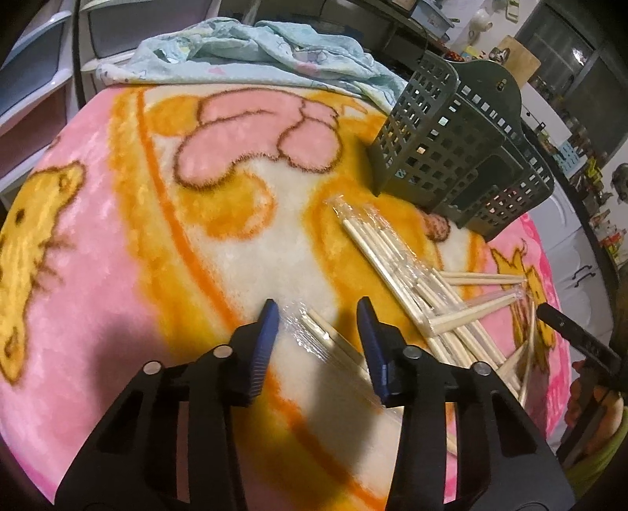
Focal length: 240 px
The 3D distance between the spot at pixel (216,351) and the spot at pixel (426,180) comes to 19.0 cm.
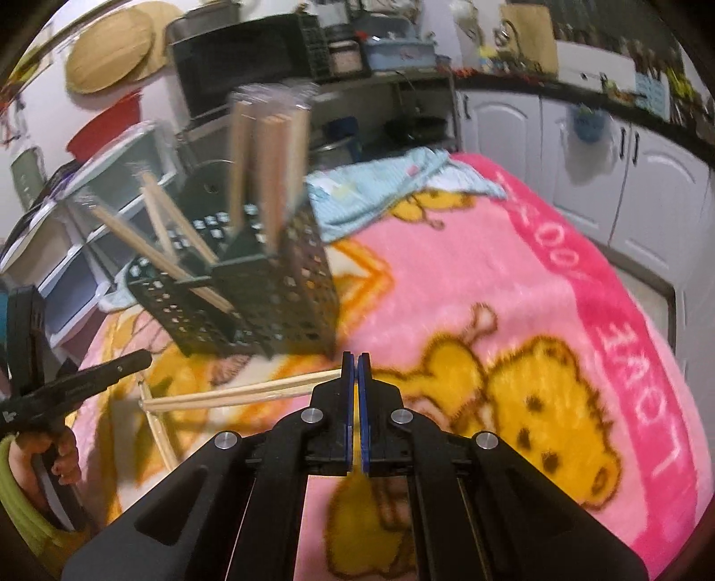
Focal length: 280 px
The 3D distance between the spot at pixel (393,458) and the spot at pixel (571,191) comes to 131.0 cm.
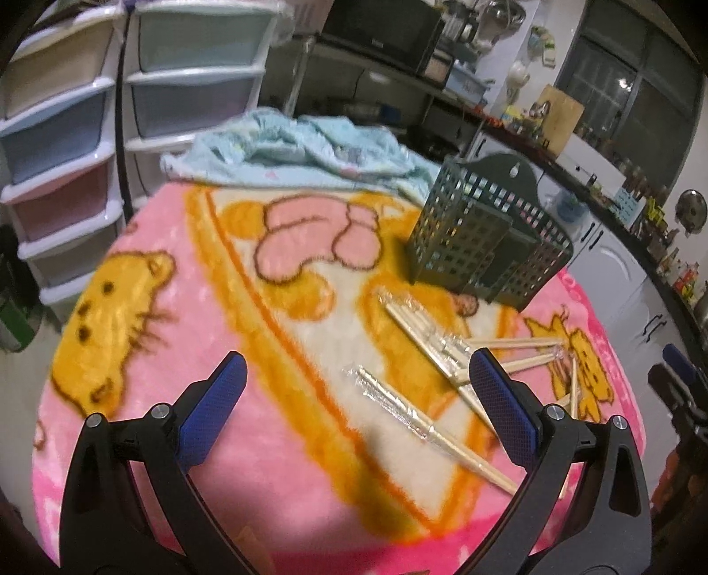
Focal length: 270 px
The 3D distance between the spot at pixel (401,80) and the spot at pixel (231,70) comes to 52.2 cm.
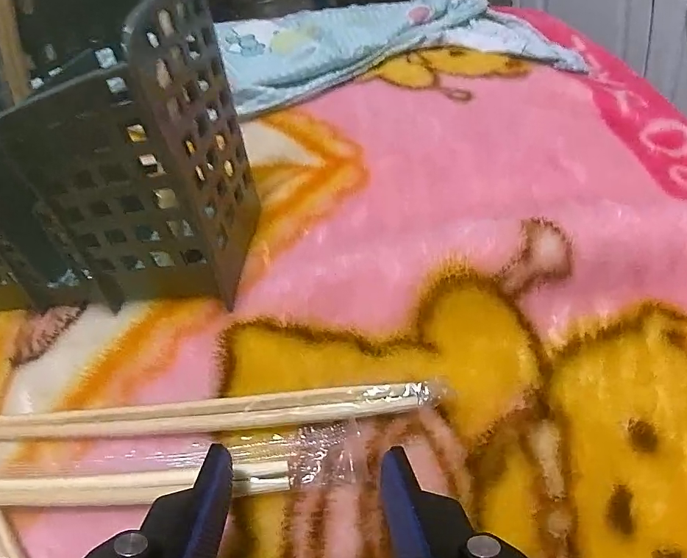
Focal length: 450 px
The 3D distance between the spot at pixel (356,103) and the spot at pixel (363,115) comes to 2.2 cm.
